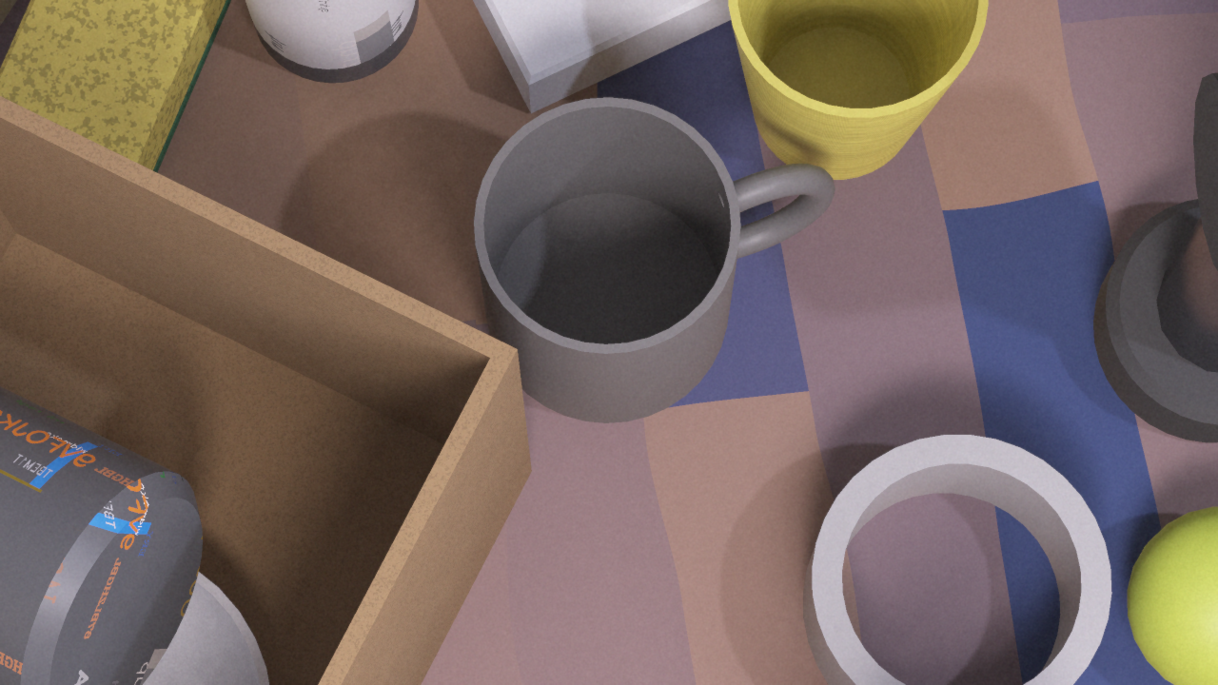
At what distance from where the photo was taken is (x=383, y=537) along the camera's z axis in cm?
104.1

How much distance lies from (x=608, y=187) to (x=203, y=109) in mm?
144

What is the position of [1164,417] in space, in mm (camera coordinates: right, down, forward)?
(183, 25, 1033)

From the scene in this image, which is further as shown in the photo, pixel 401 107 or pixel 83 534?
pixel 401 107

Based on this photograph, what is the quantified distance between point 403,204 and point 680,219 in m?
0.095

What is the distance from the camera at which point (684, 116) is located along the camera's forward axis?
1080 mm

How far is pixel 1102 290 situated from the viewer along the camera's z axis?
3.434 ft

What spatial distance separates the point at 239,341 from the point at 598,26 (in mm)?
161

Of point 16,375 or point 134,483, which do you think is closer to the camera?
point 134,483

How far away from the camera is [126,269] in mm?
1031

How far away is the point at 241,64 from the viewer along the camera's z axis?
108.4cm

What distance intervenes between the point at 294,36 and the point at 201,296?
96 mm

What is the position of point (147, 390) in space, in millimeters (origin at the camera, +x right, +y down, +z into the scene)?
(-156, 16, 1053)

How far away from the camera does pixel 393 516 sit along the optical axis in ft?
3.420

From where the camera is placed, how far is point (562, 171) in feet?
3.393

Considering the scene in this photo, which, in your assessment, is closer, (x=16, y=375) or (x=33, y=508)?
(x=33, y=508)

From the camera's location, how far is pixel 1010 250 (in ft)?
3.504
